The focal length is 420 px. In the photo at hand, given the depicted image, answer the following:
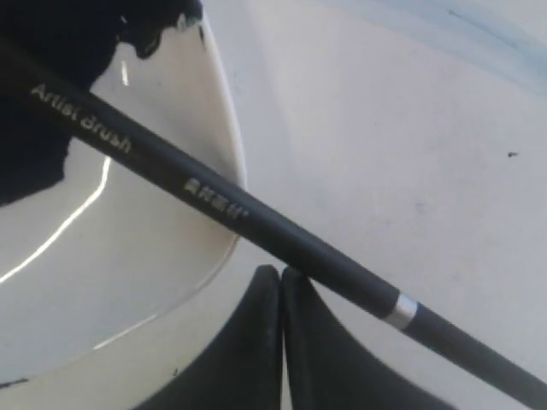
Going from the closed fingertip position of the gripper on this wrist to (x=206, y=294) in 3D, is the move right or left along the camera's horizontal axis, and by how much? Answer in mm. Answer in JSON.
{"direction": "left", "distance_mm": 24}

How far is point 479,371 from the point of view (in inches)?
4.94

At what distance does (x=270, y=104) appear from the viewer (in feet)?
0.457

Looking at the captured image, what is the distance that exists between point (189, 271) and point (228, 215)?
46mm

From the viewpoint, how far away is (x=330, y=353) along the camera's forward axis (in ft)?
0.245

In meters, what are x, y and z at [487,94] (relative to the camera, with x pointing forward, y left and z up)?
(0.152, -0.077, 0.033)

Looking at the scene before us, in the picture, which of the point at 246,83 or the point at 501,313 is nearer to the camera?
the point at 246,83

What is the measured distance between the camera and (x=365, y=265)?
153 mm

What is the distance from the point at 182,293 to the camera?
0.461ft

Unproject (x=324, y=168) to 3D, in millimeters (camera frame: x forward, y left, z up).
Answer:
(146, -18, 6)

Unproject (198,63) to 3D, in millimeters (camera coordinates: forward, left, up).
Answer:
(128, 22, 38)

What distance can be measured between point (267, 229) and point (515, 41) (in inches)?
4.58

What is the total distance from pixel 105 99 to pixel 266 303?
0.078 m

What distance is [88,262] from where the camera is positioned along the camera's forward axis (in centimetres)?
13.4

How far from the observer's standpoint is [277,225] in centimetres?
10.5

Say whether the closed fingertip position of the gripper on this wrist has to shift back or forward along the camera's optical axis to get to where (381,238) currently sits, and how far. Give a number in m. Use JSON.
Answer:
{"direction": "forward", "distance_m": 0.033}

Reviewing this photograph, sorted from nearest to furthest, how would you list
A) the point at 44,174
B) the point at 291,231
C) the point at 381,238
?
1. the point at 291,231
2. the point at 44,174
3. the point at 381,238

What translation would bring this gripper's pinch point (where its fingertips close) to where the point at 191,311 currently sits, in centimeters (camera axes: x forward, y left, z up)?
(2.2, 2.9, -0.8)

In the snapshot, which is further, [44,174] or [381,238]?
[381,238]

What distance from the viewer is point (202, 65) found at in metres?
0.129

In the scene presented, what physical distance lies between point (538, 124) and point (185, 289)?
14.0cm

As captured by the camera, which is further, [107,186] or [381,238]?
[381,238]

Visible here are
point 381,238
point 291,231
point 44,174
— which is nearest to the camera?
point 291,231

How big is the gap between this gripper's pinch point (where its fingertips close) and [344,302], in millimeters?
43

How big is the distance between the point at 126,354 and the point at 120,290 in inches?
0.87

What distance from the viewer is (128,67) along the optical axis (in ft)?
0.411

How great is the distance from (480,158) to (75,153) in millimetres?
138
